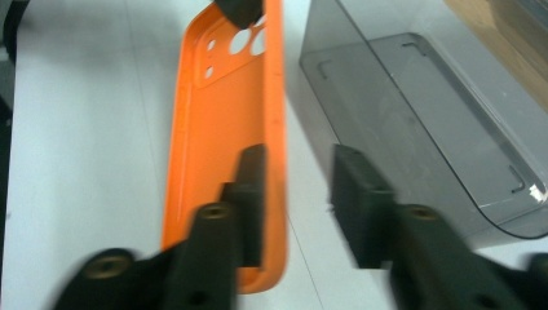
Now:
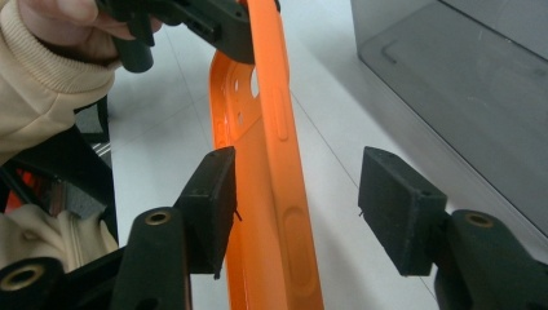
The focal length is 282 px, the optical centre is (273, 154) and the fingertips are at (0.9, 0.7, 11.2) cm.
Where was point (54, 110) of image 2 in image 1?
out of view
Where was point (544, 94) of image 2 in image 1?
[413, 141]
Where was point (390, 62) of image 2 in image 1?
[322, 77]
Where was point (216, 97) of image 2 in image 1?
[189, 48]
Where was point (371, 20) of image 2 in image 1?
[318, 36]
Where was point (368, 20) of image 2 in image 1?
[316, 35]
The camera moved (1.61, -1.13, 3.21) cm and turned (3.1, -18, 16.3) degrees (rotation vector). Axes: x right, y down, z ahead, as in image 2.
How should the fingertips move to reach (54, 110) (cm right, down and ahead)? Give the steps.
Match in image 1: out of view, so can't triangulate
Estimated depth ≈ 23.8 cm
Right of the camera = (x - centre x) * depth / focal length = (54 - 273) * 23.8 / 282 = -18.5 cm
Down from the camera = (y - centre y) * depth / focal length = (110 - 154) * 23.8 / 282 = -3.7 cm
From the fingertips = (right, down, depth) - fingertips = (-18.5, -3.7, 23.8) - (0.9, 0.7, 11.2) = (-19.4, -4.4, 12.6) cm
Is that point where the fingertips would close? no
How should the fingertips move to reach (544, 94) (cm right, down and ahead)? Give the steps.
Match in image 1: (413, 141)
Lens distortion: small
Corrected for the turn = (413, 141) rotated by (-3.1, 18, -16.3) degrees = (536, 92)
Shift in x = 536 - 544 = -8 px, too small to triangulate
Estimated depth ≈ 18.8 cm
Right of the camera = (x - centre x) * depth / focal length = (544 - 273) * 18.8 / 282 = 18.1 cm
Down from the camera = (y - centre y) * depth / focal length = (94 - 154) * 18.8 / 282 = -4.0 cm
From the fingertips = (right, down, depth) - fingertips = (18.1, -4.0, 18.8) - (0.9, 0.7, 11.2) = (17.2, -4.7, 7.6) cm
Is that point where the fingertips would close? no
